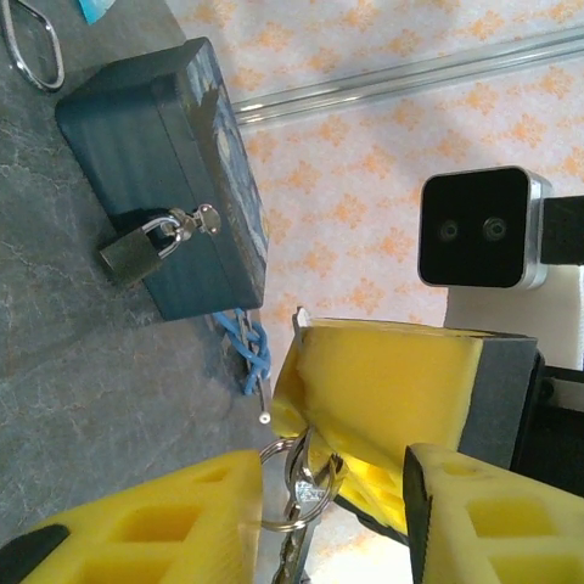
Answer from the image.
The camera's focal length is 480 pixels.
Suppose the lens faces north horizontally: is the blue tin @ (151, 135) more to the west or east of the image centre?
1: east 2: west

2

If a marble started at the padlock and rolled straight toward the right edge of the photo, would it cross the photo's centre line?
1: yes 2: no

1

